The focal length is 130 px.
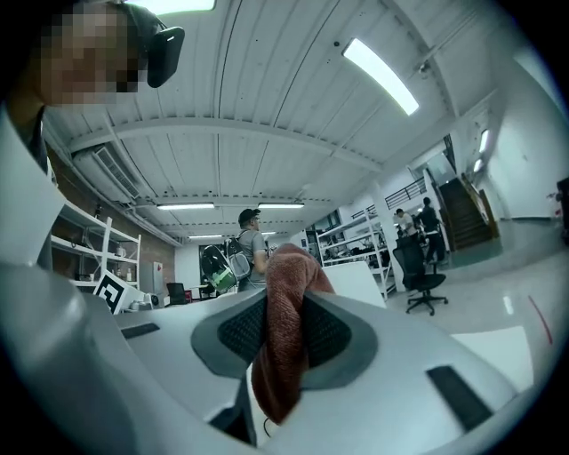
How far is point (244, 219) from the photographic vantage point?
135.2 cm

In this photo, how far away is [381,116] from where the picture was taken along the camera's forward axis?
4.882 feet

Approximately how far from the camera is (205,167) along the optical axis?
211.0cm

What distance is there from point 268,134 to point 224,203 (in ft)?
6.72

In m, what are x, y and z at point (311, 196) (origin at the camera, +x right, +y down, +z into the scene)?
(0.764, -0.791, 3.863)

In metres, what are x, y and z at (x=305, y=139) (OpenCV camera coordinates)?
(0.290, -1.233, 1.778)

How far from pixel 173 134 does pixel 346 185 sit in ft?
12.77

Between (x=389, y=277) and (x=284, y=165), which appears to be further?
(x=389, y=277)

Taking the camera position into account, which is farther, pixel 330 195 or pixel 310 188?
pixel 330 195

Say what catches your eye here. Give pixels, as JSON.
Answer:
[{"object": "shade", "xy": [360, 283]}, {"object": "cloth", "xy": [283, 341]}]

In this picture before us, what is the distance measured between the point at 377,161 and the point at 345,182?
0.99m

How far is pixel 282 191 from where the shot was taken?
334.9 centimetres

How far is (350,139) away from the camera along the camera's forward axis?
1.96 meters

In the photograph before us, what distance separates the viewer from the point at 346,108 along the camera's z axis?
1420mm

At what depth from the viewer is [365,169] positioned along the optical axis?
283.6cm

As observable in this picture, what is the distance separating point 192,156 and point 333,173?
2877 millimetres

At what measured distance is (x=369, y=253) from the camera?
2.59 m

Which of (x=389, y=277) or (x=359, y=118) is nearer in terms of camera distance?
(x=359, y=118)
